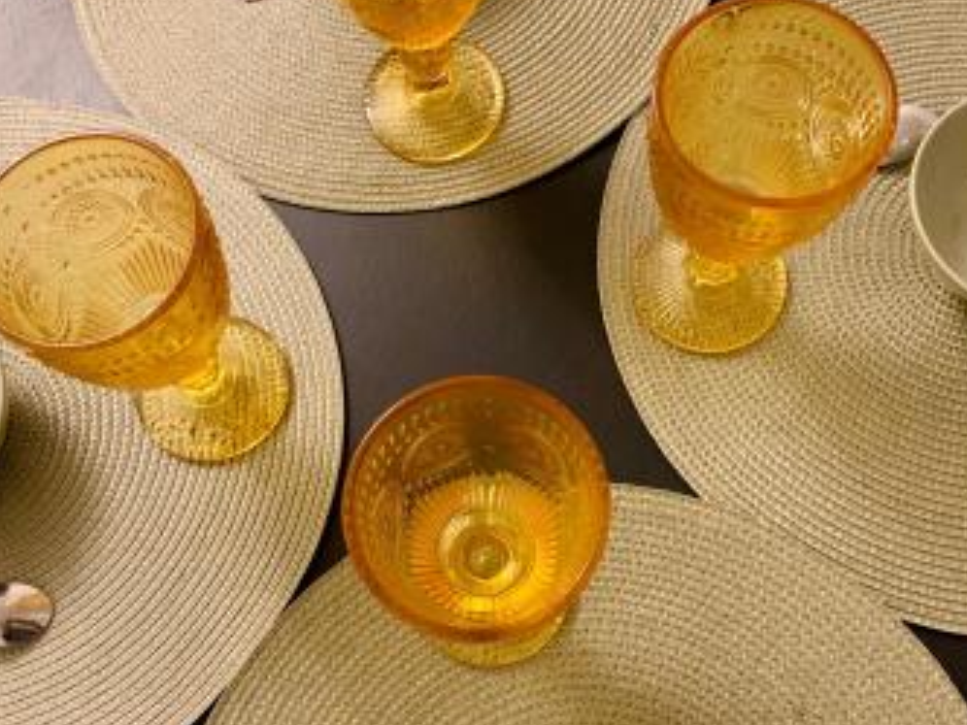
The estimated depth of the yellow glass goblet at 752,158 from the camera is 920 mm.
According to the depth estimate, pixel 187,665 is 898 mm from the camera.
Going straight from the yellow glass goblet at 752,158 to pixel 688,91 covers 51 mm.
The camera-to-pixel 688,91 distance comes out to 891 mm.
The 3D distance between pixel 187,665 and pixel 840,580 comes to 295 mm.
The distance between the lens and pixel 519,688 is 884 mm.
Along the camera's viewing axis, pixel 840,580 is 890 mm out.
